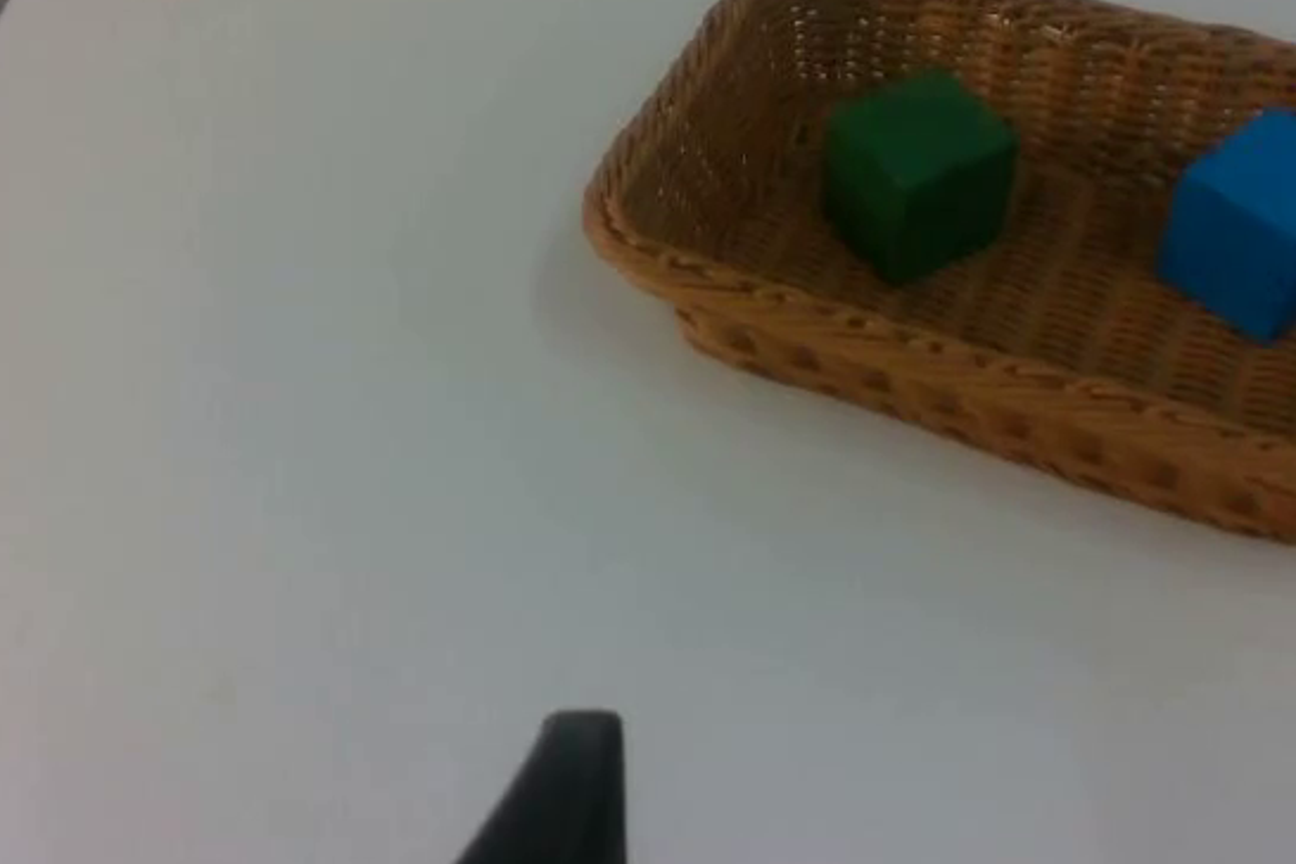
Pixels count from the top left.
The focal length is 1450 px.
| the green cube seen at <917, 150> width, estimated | 7.3 cm. |
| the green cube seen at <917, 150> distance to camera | 50.0 cm. |
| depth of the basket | 42.1 cm. |
